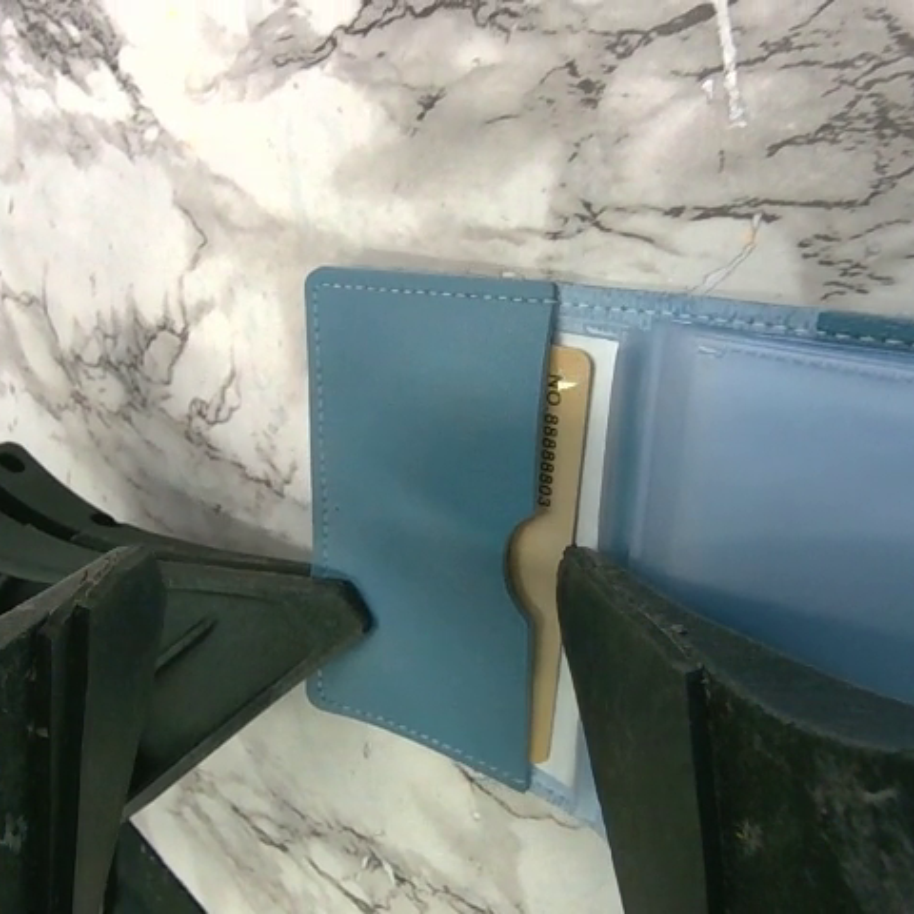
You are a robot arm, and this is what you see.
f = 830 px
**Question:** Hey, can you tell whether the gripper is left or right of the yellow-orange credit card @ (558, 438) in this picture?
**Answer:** left

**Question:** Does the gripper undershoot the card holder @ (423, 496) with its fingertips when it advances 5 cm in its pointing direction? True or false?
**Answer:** False.

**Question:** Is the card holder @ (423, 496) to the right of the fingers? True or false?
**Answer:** True.

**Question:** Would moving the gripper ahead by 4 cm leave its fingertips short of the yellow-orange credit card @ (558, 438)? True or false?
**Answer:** False.

